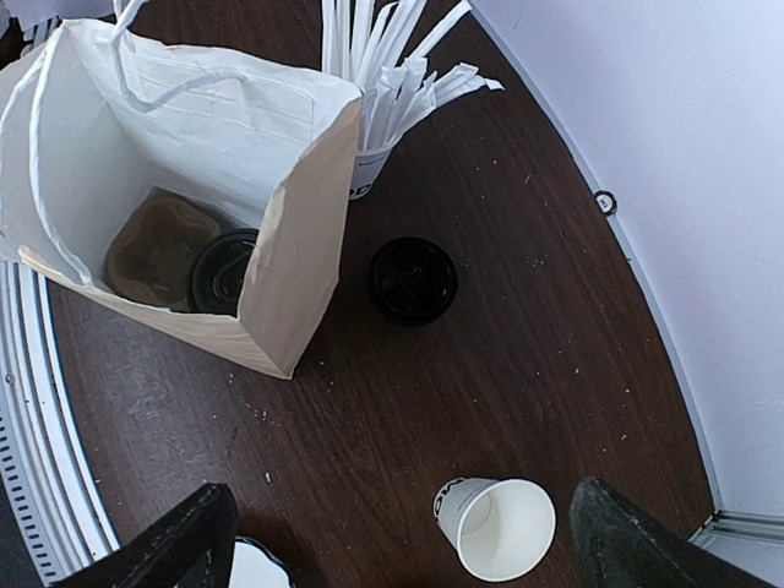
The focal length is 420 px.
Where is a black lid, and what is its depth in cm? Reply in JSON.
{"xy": [412, 276], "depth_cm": 42.6}
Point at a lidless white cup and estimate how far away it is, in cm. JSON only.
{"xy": [496, 521], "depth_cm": 32.6}
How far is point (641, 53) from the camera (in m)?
0.403
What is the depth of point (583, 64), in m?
0.495
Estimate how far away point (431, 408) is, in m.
0.408
